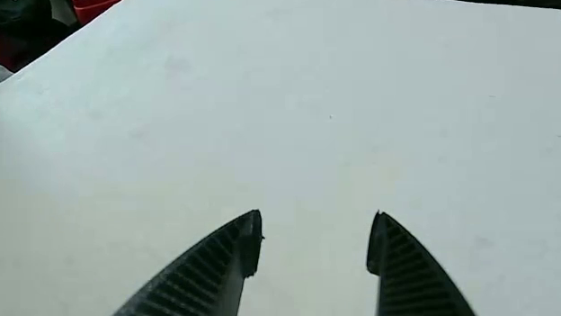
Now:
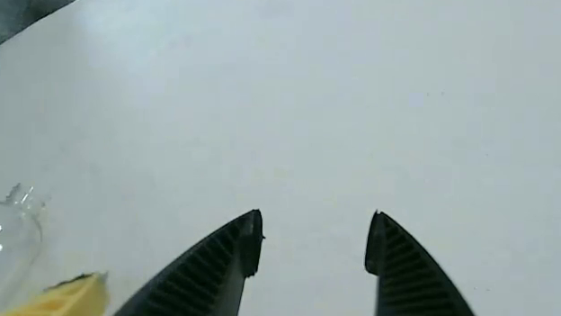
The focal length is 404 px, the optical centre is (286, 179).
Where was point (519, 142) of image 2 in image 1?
[421, 151]
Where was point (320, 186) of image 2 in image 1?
hidden
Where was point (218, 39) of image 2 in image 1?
[141, 104]
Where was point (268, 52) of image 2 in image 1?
[189, 109]
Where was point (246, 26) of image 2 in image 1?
[166, 87]
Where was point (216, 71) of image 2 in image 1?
[142, 135]
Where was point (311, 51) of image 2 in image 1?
[229, 101]
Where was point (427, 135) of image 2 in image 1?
[342, 160]
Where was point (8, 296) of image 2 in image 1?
out of view
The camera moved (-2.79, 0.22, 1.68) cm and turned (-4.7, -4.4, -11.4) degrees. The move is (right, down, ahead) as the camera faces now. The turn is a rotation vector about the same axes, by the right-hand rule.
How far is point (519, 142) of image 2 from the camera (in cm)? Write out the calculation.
In image 1: (421, 151)
Lens distortion: small
Without the rotation = (421, 151) rotated by (4.7, 4.4, 11.4) degrees = (464, 148)
Disparity in x = 464 - 519 = -55 px
Pixels from centre = 464 - 286 = 178 px
Depth = (focal length * move right - pixels from centre * move ahead) / disparity = (404 * (-2.79) - 178 * 1.68) / (-55) = (-1127.16 - 299.04) / (-55) = -1426.2 / (-55) = 25.9 cm
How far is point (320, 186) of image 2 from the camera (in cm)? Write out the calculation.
In image 1: hidden, so can't triangulate
Depth ≈ 26.4 cm
